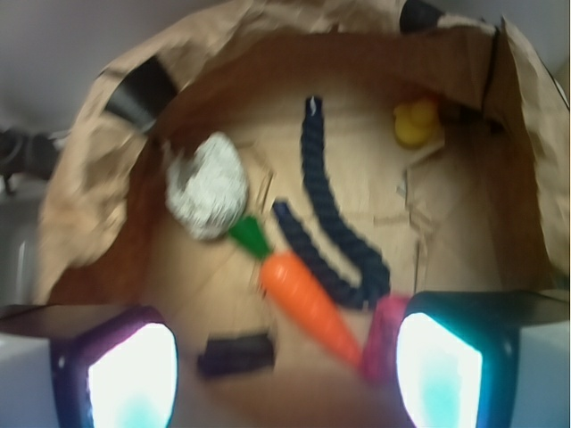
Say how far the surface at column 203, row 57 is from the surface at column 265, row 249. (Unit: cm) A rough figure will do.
approx. 12 cm
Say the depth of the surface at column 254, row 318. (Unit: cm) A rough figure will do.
approx. 20 cm
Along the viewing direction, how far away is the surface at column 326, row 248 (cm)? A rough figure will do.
approx. 21 cm
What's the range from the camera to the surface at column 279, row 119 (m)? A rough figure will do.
approx. 0.23 m
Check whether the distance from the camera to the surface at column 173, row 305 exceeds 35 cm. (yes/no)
no
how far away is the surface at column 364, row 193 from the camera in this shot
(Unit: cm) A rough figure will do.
approx. 21 cm
